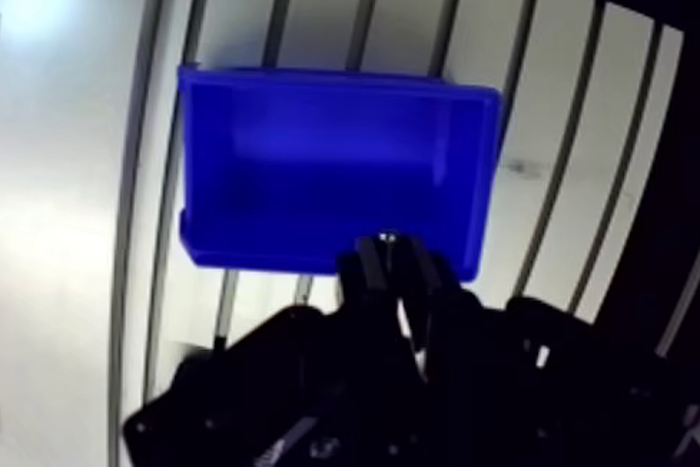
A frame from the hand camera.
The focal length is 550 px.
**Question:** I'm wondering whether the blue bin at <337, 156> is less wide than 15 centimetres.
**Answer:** Yes.

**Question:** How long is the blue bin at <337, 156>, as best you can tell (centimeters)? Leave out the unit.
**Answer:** 16.8

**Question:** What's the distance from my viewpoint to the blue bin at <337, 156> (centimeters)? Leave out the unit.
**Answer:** 33.9

